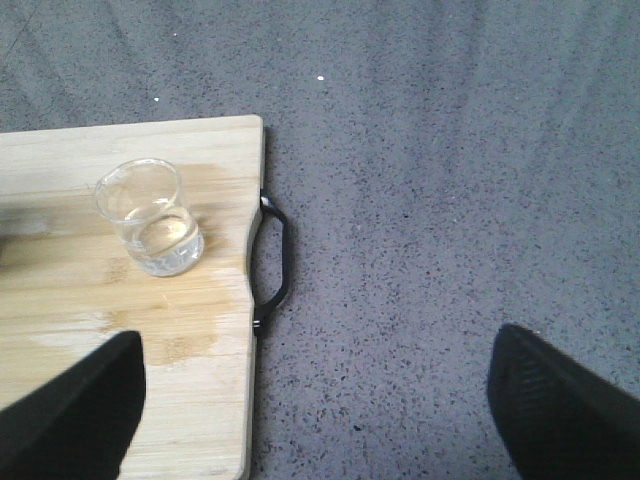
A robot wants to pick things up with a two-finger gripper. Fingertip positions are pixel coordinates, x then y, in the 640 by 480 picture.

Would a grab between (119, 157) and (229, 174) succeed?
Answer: No

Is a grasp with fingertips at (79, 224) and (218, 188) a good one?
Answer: Yes

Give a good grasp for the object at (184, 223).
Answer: [[96, 248], [205, 184]]

